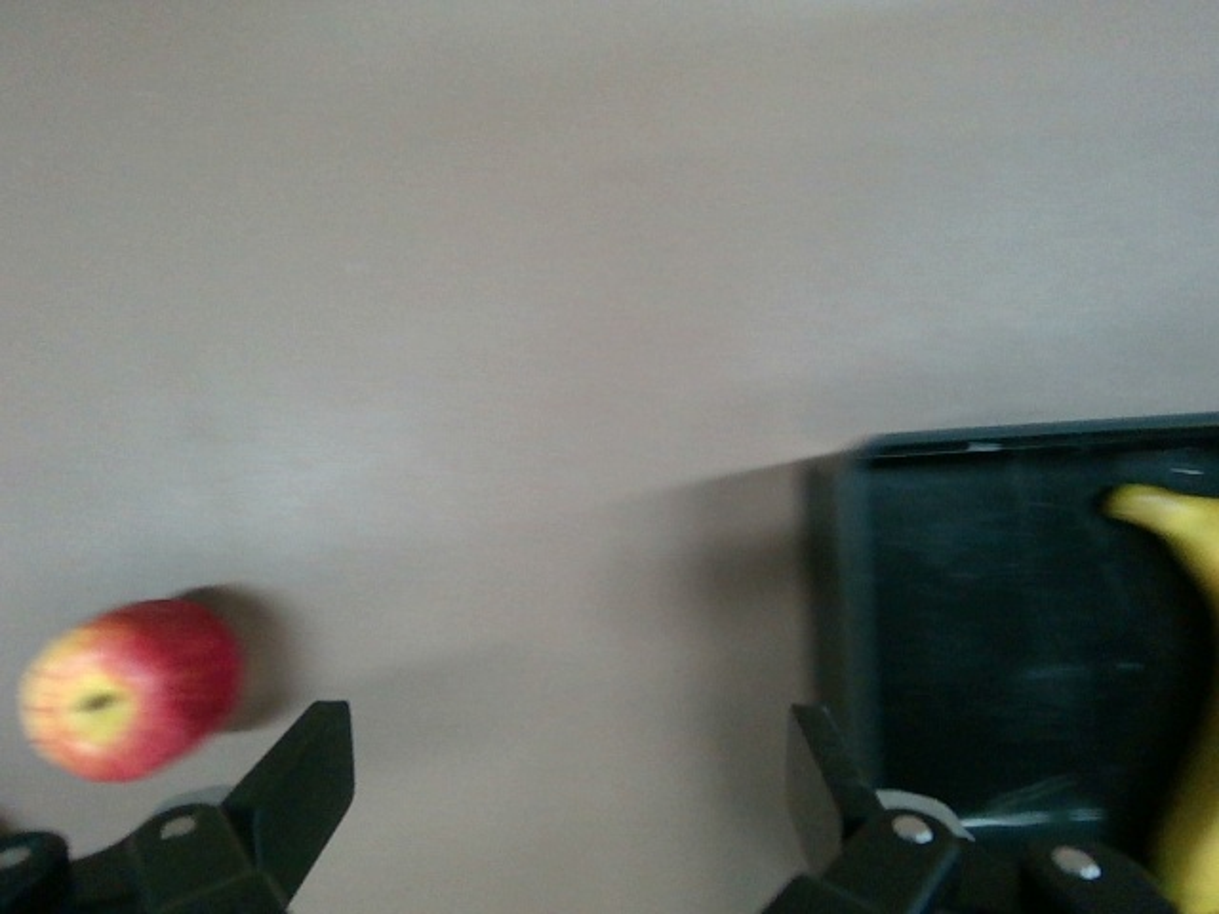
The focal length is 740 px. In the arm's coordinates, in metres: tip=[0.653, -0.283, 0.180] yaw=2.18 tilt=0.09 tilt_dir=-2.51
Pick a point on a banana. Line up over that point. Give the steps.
Banana: at (1172, 543)
Where the gripper would land: (595, 600)
Gap right in the picture ~ 0.258 m
Gap up in the picture ~ 0.024 m
Picture right, in the arm's axes = (cos(yaw), sin(yaw)) = (cos(2.18), sin(2.18)) = (-0.572, 0.820)
Picture up, in the arm's axes = (-sin(yaw), cos(yaw)) = (-0.820, -0.572)
Move = gap right * picture right + gap up * picture up = 0.258 * (-0.572, 0.820) + 0.024 * (-0.820, -0.572) = (-0.167, 0.198) m
Target = tip + move = (0.653, -0.283) + (-0.167, 0.198) = (0.486, -0.085) m
Distance to move = sqrt((-0.167)**2 + 0.198**2) = 0.259 m
Lined up to begin with (within 0.02 m)? 0.259 >= 0.02, so no
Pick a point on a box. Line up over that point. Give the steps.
Box: at (848, 572)
Where the gripper would land: (595, 600)
Gap right in the picture ~ 0.119 m
Gap up in the picture ~ 0.011 m
Picture right, in the arm's axes = (cos(yaw), sin(yaw)) = (cos(2.18), sin(2.18)) = (-0.572, 0.820)
Picture up, in the arm's axes = (-sin(yaw), cos(yaw)) = (-0.820, -0.572)
Move = gap right * picture right + gap up * picture up = 0.119 * (-0.572, 0.820) + 0.011 * (-0.820, -0.572) = (-0.077, 0.091) m
Target = tip + move = (0.653, -0.283) + (-0.077, 0.091) = (0.576, -0.192) m
Distance to move = sqrt((-0.077)**2 + 0.091**2) = 0.119 m
Lined up to begin with (within 0.02 m)? 0.119 >= 0.02, so no
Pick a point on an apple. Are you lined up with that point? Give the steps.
Apple: at (130, 692)
Where the gripper would land: (595, 600)
Gap right in the picture ~ -0.184 m
Gap up in the picture ~ -0.024 m
Picture right, in the arm's axes = (cos(yaw), sin(yaw)) = (cos(2.18), sin(2.18)) = (-0.572, 0.820)
Picture up, in the arm's axes = (-sin(yaw), cos(yaw)) = (-0.820, -0.572)
Move = gap right * picture right + gap up * picture up = -0.184 * (-0.572, 0.820) + (-0.024) * (-0.820, -0.572) = (0.125, -0.137) m
Target = tip + move = (0.653, -0.283) + (0.125, -0.137) = (0.778, -0.420) m
Distance to move = sqrt(0.125**2 + (-0.137)**2) = 0.185 m
Lined up (within 0.02 m)? 0.185 >= 0.02, so no
